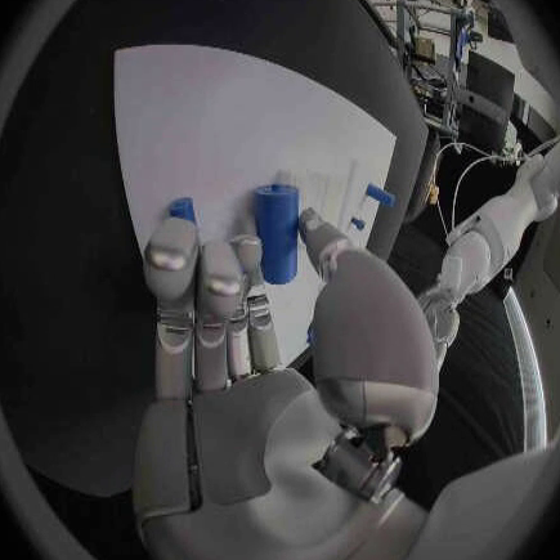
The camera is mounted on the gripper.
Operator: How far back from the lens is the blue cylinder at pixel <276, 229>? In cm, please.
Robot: 12.6
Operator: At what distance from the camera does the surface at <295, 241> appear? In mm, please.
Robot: 138
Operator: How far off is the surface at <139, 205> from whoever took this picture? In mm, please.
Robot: 80
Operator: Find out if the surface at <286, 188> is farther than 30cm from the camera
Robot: no
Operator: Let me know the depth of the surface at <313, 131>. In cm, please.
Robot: 13.1
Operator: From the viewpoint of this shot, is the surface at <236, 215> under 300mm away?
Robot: yes
